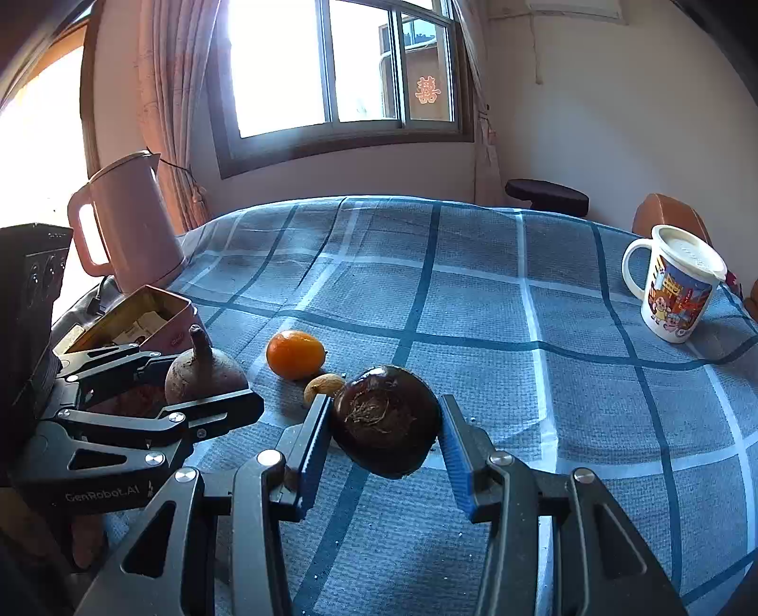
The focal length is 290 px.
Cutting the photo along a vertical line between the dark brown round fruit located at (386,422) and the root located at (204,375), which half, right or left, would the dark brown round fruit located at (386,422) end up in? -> Right
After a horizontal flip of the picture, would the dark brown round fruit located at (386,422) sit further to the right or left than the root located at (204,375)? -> Left
